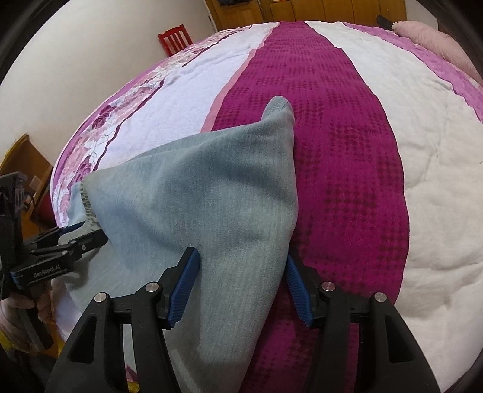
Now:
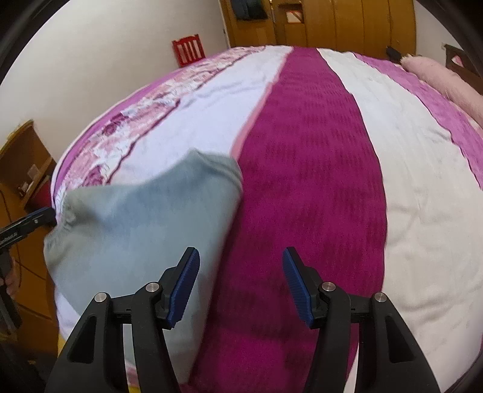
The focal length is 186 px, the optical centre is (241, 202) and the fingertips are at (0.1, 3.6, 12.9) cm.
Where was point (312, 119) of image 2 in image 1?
[298, 70]
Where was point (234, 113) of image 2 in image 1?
[216, 78]
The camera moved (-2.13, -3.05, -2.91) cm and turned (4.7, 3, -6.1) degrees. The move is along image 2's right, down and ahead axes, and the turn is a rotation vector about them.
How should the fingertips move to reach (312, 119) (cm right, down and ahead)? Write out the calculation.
Same point in image 1: (298, 70)
Lens distortion: too large to triangulate
Estimated depth ≈ 24.8 cm
Right of the camera ≈ 10.7 cm
Down from the camera ≈ -12.6 cm
Offset = (right, down, depth) - fingertips = (10.7, -12.6, 24.8) - (0.1, 3.6, 12.9) = (10.6, -16.2, 11.9) cm
Would closing now pinch that exact spot? no
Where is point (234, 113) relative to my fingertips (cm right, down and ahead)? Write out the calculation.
Same point in image 1: (216, 78)
Lens distortion: too large to triangulate
Estimated depth ≈ 29.2 cm
Right of the camera ≈ -1.3 cm
Down from the camera ≈ -15.1 cm
Offset = (right, down, depth) - fingertips = (-1.3, -15.1, 29.2) - (0.1, 3.6, 12.9) = (-1.4, -18.7, 16.3) cm
Would closing now pinch that exact spot? no
